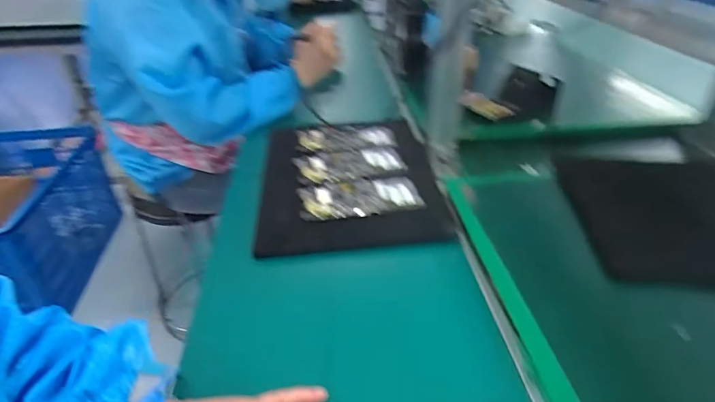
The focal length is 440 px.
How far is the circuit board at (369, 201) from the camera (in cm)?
58.9
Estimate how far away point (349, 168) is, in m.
0.660
